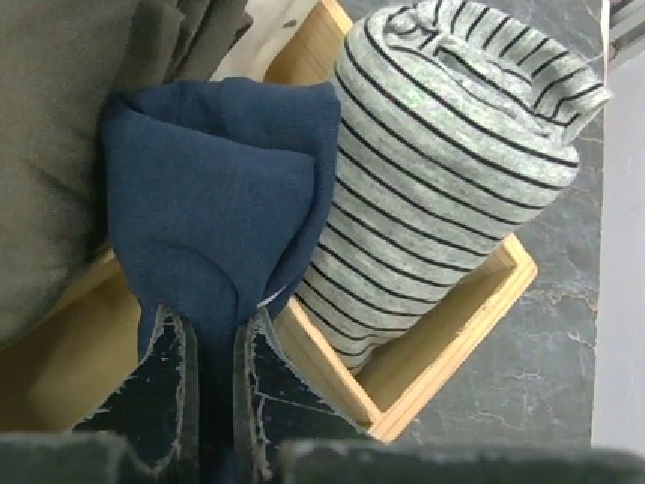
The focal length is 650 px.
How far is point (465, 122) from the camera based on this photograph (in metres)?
0.158

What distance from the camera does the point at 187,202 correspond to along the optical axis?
122 millimetres

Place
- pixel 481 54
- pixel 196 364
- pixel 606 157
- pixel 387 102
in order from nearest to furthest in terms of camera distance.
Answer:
pixel 196 364
pixel 387 102
pixel 481 54
pixel 606 157

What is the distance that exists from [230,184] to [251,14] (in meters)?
0.072

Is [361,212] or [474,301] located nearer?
[361,212]

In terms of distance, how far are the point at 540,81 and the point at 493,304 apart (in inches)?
2.52

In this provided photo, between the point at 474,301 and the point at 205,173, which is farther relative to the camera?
the point at 474,301

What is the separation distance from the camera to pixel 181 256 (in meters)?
0.124

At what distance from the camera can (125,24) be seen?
0.122 m

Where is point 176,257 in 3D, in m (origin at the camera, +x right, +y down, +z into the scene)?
(-0.029, 0.003, 0.124)

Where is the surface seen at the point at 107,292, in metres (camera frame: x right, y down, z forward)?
(-0.065, 0.015, 0.190)

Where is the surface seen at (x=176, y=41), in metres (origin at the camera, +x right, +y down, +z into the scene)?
(-0.033, -0.045, 0.144)

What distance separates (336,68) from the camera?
6.74 inches

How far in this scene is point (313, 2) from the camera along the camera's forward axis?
7.62 inches

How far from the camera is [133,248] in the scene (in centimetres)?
12.6

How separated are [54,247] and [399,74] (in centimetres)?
9.0

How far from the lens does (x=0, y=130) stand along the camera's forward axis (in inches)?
4.76

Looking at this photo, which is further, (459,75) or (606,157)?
(606,157)

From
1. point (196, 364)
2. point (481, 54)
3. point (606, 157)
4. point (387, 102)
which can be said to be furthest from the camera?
point (606, 157)

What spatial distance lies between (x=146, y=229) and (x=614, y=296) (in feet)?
0.880

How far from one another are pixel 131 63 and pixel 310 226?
0.052 meters

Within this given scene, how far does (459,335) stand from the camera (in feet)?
0.613

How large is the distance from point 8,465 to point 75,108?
10.3cm
